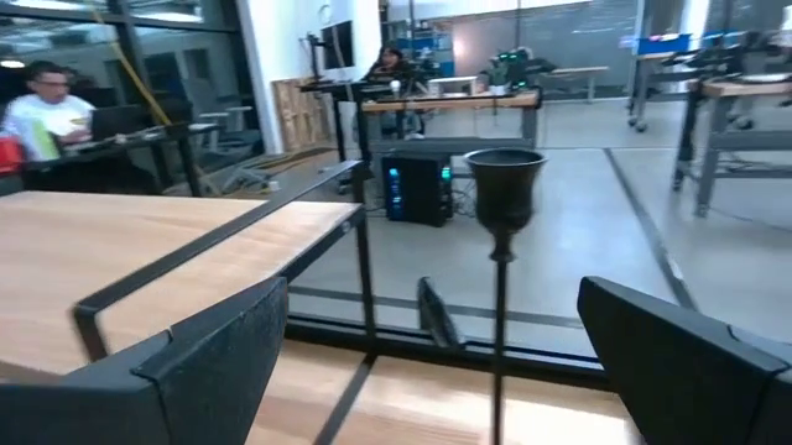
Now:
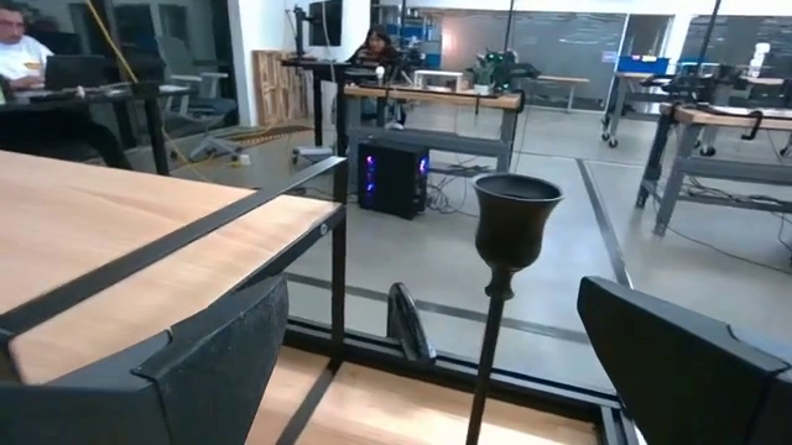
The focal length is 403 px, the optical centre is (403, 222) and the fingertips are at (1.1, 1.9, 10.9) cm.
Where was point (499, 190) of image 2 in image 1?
[488, 161]
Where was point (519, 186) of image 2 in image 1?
[509, 157]
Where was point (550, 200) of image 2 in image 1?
[533, 163]
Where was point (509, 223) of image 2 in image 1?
[500, 189]
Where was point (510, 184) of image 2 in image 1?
[501, 156]
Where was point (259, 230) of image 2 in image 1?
[283, 231]
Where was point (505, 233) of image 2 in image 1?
[497, 197]
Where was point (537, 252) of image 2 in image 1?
[529, 213]
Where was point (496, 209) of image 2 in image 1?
[487, 177]
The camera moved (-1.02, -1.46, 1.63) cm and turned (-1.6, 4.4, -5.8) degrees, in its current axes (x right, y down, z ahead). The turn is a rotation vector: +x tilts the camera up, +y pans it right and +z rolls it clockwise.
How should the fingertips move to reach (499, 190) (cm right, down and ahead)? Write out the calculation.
Same point in image 1: (488, 161)
Lens distortion: small
With the camera's turn undone = (488, 161) rotated by (1.6, -4.4, 5.8) degrees = (463, 158)
Disparity in x = 463 − 499 = -36 px
Pixels from centre = 463 − 403 = 60 px
Depth = (focal length × move right − pixels from centre × move ahead) / disparity = (403 × (-1.02) − 60 × 1.63) / (-36) = (-411.06 − 97.8) / (-36) = -508.86 / (-36) = 14.1 cm
Right of the camera = (x − centre x) × depth / focal length = (499 − 403) × 14.1 / 403 = 3.4 cm
Down from the camera = (y − centre y) × depth / focal length = (190 − 222) × 14.1 / 403 = -1.1 cm
From the fingertips = (right, down, depth) − fingertips = (3.4, -1.1, 14.1) − (1.1, 1.9, 10.9) = (2.3, -3.0, 3.2) cm
Between the fingers? no
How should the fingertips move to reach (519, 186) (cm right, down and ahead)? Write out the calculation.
Same point in image 1: (509, 157)
Lens distortion: small
With the camera's turn undone = (509, 157) rotated by (1.6, -4.4, 5.8) degrees = (483, 156)
Disparity in x = 483 − 519 = -36 px
Pixels from centre = 483 − 403 = 80 px
Depth = (focal length × move right − pixels from centre × move ahead) / disparity = (403 × (-1.02) − 80 × 1.63) / (-36) = (-411.06 − 130.4) / (-36) = -541.46 / (-36) = 15.0 cm
Right of the camera = (x − centre x) × depth / focal length = (519 − 403) × 15.0 / 403 = 4.3 cm
Down from the camera = (y − centre y) × depth / focal length = (186 − 222) × 15.0 / 403 = -1.3 cm
From the fingertips = (right, down, depth) − fingertips = (4.3, -1.3, 15.0) − (1.1, 1.9, 10.9) = (3.2, -3.2, 4.1) cm
Between the fingers? no
